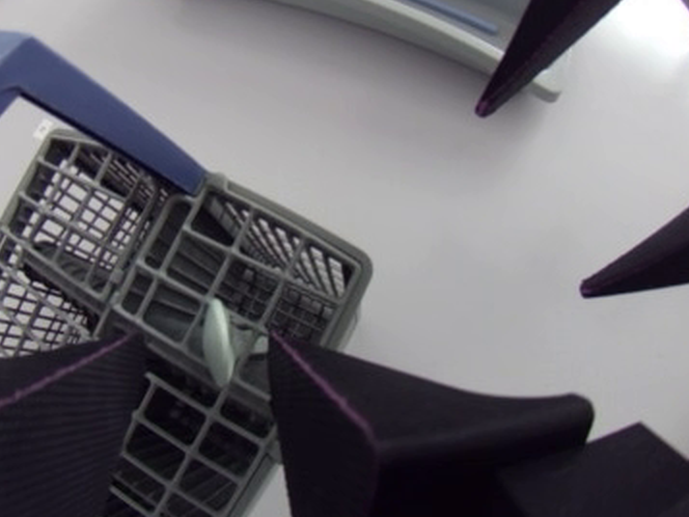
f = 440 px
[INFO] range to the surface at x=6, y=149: 0.292 metres
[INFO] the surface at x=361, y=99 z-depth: 0.280 metres
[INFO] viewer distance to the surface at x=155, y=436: 0.125 metres
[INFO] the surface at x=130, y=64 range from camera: 0.303 metres
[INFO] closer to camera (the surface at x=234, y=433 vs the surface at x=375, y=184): the surface at x=234, y=433
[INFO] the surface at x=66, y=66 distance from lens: 0.066 metres
